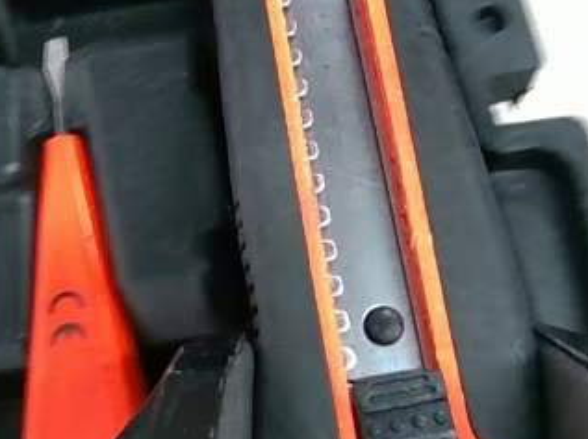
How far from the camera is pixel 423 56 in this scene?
112 millimetres

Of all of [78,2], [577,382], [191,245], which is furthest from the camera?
[78,2]

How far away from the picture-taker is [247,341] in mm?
100

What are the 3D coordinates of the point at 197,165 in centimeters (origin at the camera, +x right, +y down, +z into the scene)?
(-1.4, -0.8, 11.3)

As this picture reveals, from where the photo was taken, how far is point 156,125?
0.116m

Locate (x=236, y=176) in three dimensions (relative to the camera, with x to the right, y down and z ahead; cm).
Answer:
(-0.8, -0.6, 10.7)

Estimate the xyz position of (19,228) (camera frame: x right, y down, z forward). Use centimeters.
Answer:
(-4.2, 0.2, 11.4)

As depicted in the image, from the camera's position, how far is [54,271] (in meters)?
0.109

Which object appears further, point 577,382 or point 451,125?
point 451,125

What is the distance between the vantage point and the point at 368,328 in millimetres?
102

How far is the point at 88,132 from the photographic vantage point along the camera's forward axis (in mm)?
117

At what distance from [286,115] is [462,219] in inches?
1.17

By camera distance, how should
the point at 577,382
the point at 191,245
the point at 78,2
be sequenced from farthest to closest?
the point at 78,2 > the point at 191,245 > the point at 577,382

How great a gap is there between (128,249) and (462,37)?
0.194 feet

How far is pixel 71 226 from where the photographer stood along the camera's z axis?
0.112 metres

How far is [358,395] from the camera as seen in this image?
0.321 ft

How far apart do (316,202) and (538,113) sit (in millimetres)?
56

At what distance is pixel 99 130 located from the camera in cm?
11.6

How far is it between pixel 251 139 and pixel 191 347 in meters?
0.031

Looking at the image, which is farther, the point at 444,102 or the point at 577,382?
the point at 444,102
